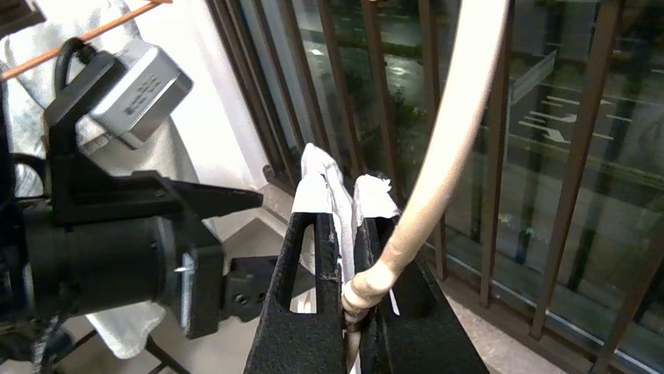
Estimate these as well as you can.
1. Report the depth value at the surface at [609, 215]. Give it in inches. Reply in plain English.
Judging by eye, the surface at [609, 215] is 26.1 inches from the camera.
2. Who is nearer to the camera, the surface at [612, 200] or the surface at [486, 151]? Reply in plain English.
Of the two, the surface at [612, 200] and the surface at [486, 151], the one nearest the camera is the surface at [612, 200].
3. Camera-to-surface at [572, 77] range in inches? Reply in plain English.
The distance from the camera to the surface at [572, 77] is 22.7 inches.
